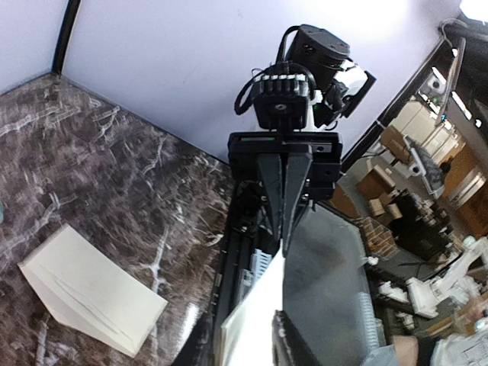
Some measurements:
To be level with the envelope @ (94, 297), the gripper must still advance 17 cm.
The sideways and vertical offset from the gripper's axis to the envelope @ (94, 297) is 22 cm left and 21 cm down.
